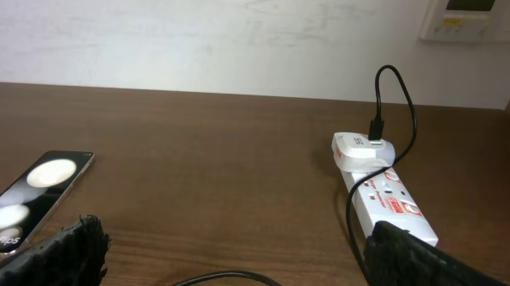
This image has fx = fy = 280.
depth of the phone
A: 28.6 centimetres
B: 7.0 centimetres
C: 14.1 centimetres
A
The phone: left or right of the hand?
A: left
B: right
A
